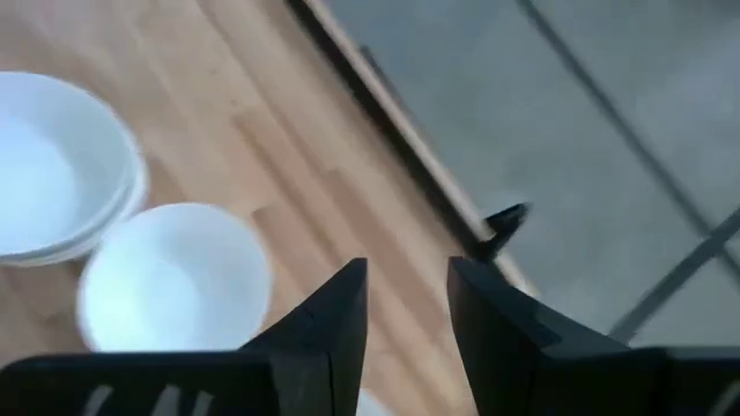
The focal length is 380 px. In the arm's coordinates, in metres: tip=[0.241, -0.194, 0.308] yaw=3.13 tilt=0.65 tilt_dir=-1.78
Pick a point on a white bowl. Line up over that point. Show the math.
White bowl: at (176, 282)
Where the gripper would land: (343, 304)
Offset right in the image ≈ -0.174 m
Offset up in the image ≈ 0.019 m
Image right, in the arm's axes = (cos(yaw), sin(yaw)) = (cos(3.13), sin(3.13)) = (-1.000, 0.012)
Image up, in the arm's axes = (-sin(yaw), cos(yaw)) = (-0.012, -1.000)
Move = offset right × image right + offset up × image up = -0.174 × (-1.000, 0.012) + 0.019 × (-0.012, -1.000) = (0.174, -0.021) m
New position = tip + move = (0.241, -0.194) + (0.174, -0.021) = (0.415, -0.215) m
Length of the move = √(0.174² + (-0.021)²) = 0.175 m
Lined up to begin with (within 0.02 m)? 0.175 ≥ 0.02, so no
